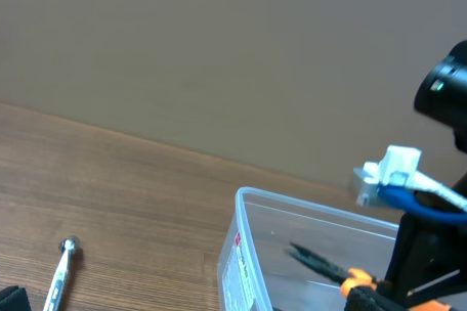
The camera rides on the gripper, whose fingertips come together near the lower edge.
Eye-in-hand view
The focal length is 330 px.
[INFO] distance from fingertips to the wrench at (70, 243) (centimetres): 24.6
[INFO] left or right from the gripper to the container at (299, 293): right
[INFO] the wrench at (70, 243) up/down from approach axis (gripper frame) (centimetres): 11.5 down
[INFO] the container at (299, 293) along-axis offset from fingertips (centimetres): 21.1
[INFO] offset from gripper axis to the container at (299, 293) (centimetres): 12.3 right and 20.1 down
